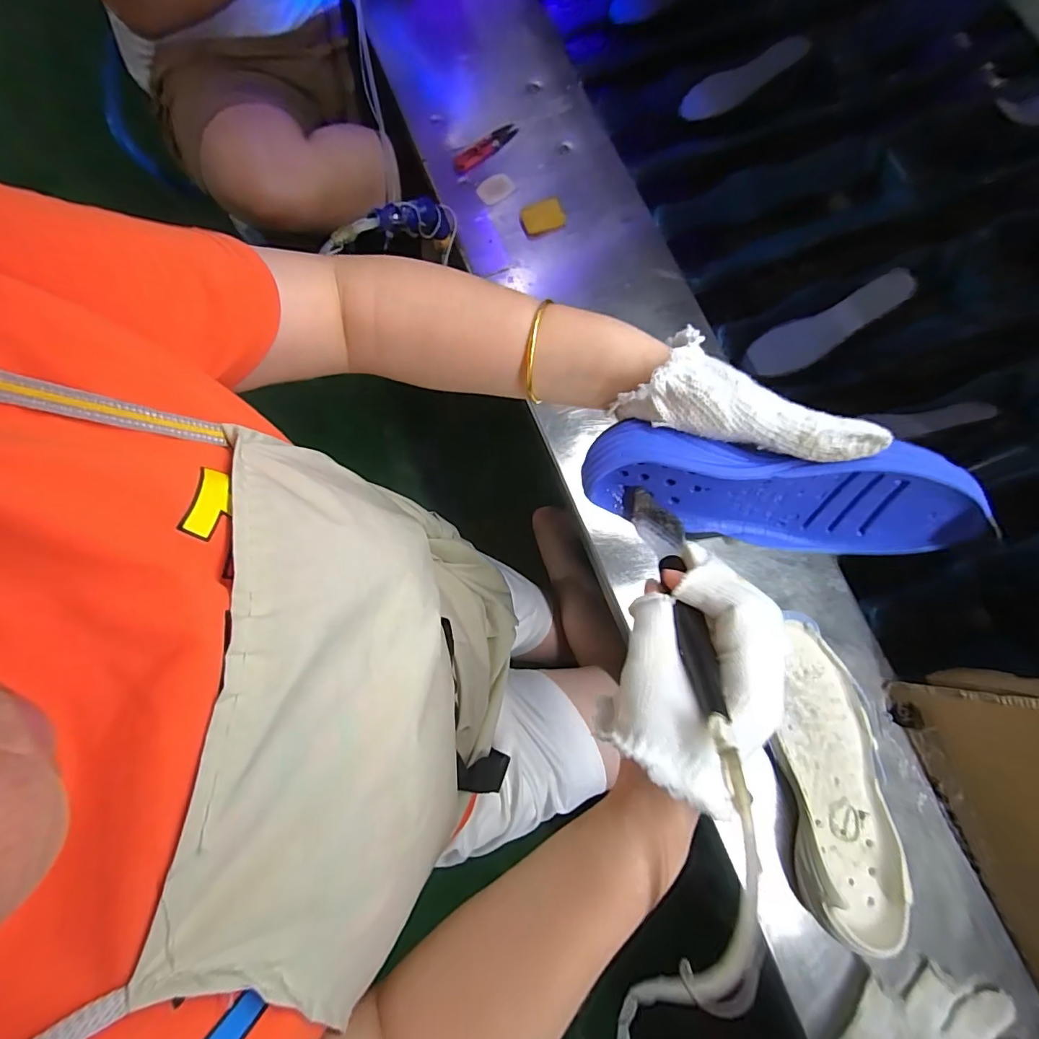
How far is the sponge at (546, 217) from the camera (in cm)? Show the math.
Opposite edges: (521, 226), (564, 210)
Physical size ≈ 5.7 cm
Size in pixels = √((564 - 521)² + (226 - 210)²) = 46 px
Focal length ≈ 470 px
Depth = focal length · physical size / size in pixels = 470 · 5.7 / 46 = 58.2 cm
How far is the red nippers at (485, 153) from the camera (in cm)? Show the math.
Opposite edges: (454, 168), (518, 127)
Physical size ≈ 9.9 cm
Size in pixels = √((518 - 454)² + (168 - 127)²) = 76 px
Depth = focal length · physical size / size in pixels = 470 · 9.9 / 76 = 61.2 cm
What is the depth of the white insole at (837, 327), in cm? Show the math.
Opposite edges: (746, 369), (917, 286)
Physical size ≈ 22.3 cm
Size in pixels = √((917 - 746)² + (369 - 286)²) = 190 px
Depth = focal length · physical size / size in pixels = 470 · 22.3 / 190 = 55.2 cm
